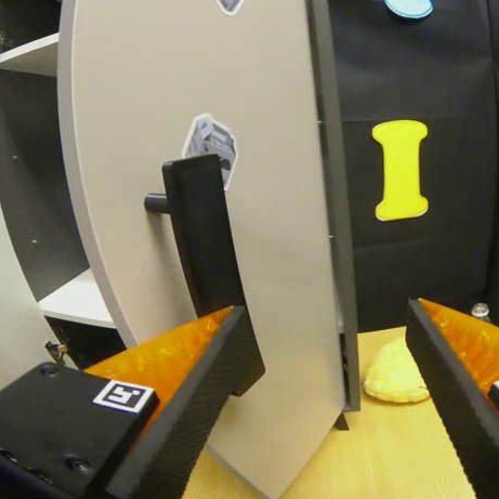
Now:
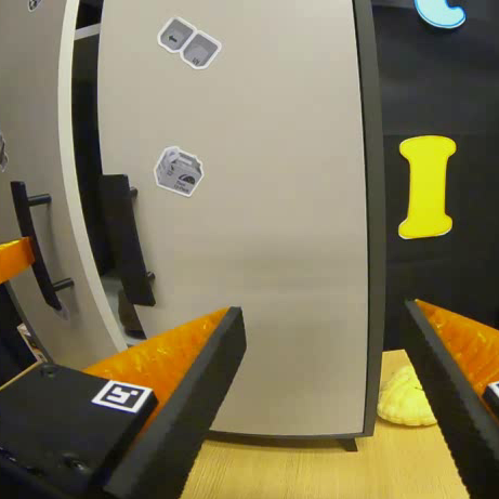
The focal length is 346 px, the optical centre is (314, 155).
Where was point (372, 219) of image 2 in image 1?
[334, 186]
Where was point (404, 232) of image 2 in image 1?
[381, 214]
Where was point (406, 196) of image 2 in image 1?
[381, 179]
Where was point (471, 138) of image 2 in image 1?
[441, 121]
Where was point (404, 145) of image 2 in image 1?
[376, 130]
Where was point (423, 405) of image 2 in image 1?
[408, 378]
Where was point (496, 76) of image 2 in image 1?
[464, 62]
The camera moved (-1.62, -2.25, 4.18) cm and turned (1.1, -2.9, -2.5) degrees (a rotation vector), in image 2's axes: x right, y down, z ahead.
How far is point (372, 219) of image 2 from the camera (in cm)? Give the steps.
Same point in image 1: (334, 186)
Lens distortion: too large to triangulate
Depth by eye ~ 30.8 cm
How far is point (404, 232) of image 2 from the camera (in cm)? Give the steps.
Same point in image 1: (381, 214)
Lens distortion: too large to triangulate
Depth by eye ~ 95.3 cm
